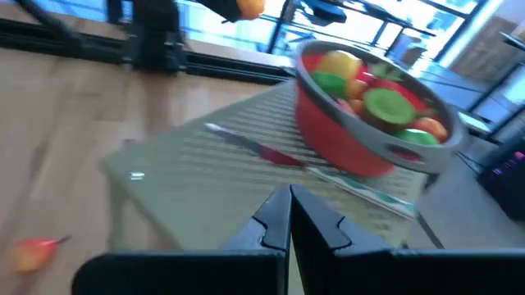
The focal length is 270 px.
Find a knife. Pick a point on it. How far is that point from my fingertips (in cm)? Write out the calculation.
Where the fingertips would meet: pixel (293, 192), depth ≈ 10.9 cm
Knife: pixel (402, 207), depth ≈ 26.9 cm
Ahead = object depth - fingertip depth = 26.9 - 10.9 = 16.0 cm
Right of the fingertips ≈ 12.6 cm
Down from the fingertips ≈ 4.3 cm
Straight-line distance = √(ahead² + right² + down²) = √(16.0² + 12.6² + 4.3²) = 20.8 cm
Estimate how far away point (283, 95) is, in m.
0.366
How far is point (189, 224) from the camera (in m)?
0.193
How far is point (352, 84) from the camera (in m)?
0.311
